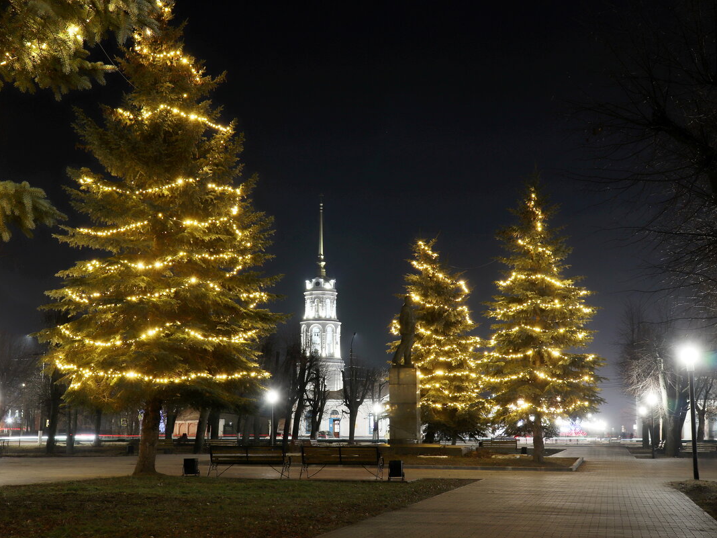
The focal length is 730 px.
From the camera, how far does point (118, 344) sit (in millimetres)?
19322

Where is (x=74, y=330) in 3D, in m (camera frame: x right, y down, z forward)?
(-7.67, 1.65, 19.70)

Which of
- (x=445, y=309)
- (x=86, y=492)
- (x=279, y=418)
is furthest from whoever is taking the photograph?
(x=279, y=418)

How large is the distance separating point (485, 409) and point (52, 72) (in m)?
30.5

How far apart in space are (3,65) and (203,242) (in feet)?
44.2

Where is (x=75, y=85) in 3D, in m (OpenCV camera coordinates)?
(-3.08, -2.00, 7.93)

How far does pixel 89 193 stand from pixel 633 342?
3478cm

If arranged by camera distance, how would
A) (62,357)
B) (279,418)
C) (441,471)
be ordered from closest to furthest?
(62,357)
(441,471)
(279,418)

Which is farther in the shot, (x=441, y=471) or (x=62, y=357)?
(x=441, y=471)

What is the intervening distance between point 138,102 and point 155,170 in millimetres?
2015

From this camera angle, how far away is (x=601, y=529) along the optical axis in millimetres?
10675

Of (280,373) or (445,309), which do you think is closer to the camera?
(445,309)

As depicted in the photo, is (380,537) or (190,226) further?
(190,226)

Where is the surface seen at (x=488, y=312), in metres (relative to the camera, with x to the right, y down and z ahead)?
(5.70, 1.91, 31.96)

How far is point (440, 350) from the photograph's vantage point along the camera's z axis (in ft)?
121

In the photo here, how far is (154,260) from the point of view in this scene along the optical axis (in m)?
20.3

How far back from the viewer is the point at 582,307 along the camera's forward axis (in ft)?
102

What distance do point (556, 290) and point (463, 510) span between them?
19.9 m

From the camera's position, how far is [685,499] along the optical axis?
1533 cm

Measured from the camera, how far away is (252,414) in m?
21.2

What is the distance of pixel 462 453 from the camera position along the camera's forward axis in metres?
29.6

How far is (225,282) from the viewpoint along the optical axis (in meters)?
21.4

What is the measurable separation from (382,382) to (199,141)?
5808 centimetres
